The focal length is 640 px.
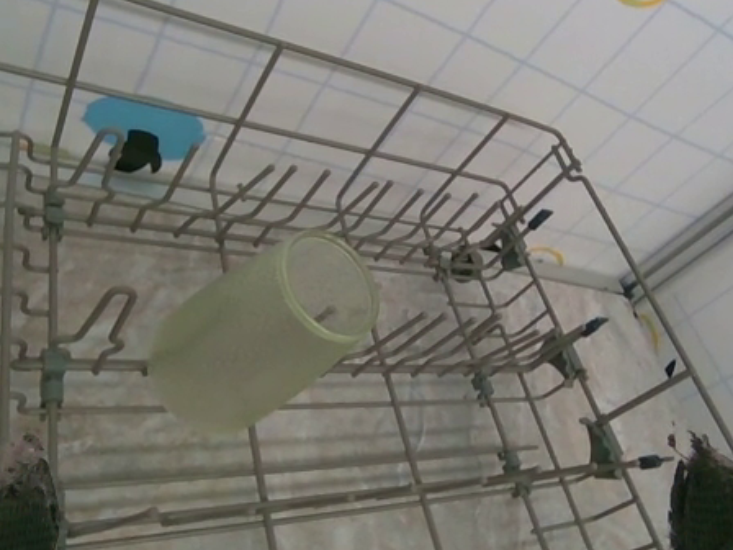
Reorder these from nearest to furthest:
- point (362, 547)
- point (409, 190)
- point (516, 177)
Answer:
1. point (362, 547)
2. point (409, 190)
3. point (516, 177)

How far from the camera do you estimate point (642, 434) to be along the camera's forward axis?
630 millimetres

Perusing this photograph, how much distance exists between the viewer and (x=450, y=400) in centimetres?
49.4

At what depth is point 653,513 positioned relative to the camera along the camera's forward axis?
569 millimetres

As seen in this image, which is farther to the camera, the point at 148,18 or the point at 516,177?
the point at 516,177

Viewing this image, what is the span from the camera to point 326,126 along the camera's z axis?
20.76 inches

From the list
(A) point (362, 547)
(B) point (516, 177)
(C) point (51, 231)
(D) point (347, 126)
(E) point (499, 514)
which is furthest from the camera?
(B) point (516, 177)

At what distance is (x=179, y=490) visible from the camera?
367mm

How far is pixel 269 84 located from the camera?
482mm

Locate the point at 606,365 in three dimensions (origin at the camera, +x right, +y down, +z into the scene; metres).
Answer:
(0.250, 0.094, 0.670)

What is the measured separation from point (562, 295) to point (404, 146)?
0.265 m

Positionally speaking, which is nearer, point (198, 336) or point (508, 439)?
point (198, 336)

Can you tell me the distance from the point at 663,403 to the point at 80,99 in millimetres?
626

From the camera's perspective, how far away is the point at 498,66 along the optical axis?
1.689ft

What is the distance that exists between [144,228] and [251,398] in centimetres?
18.6

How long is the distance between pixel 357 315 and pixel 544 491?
0.300 meters

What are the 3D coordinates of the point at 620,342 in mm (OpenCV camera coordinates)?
(282, 75, 712)

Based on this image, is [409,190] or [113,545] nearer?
[113,545]

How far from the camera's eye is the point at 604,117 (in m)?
0.589

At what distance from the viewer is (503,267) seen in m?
0.567

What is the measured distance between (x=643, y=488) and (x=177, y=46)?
1.770ft

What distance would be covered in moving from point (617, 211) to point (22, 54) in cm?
59.6

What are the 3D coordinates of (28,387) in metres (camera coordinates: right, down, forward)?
(-0.180, 0.060, 0.338)
